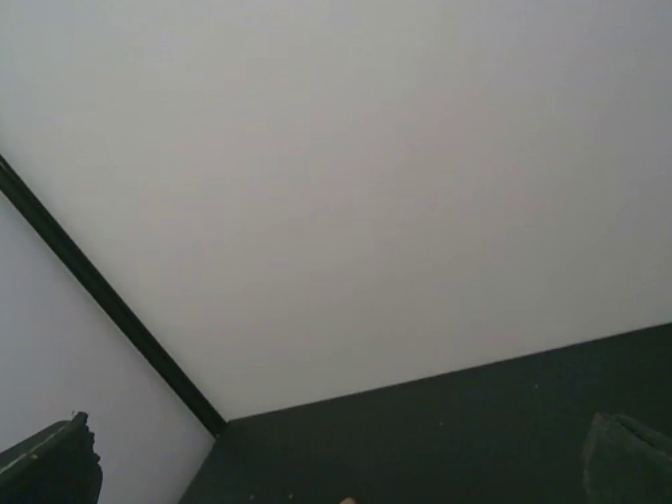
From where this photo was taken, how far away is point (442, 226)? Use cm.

Maybe 70.4 cm.

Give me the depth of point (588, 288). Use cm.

Around 67.9 cm.

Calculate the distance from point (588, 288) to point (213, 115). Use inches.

Looks like 21.9 in.

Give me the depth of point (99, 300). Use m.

0.990 m.

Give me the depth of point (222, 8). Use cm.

I'd estimate 64.6 cm.

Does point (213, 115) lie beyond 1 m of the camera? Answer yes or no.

no

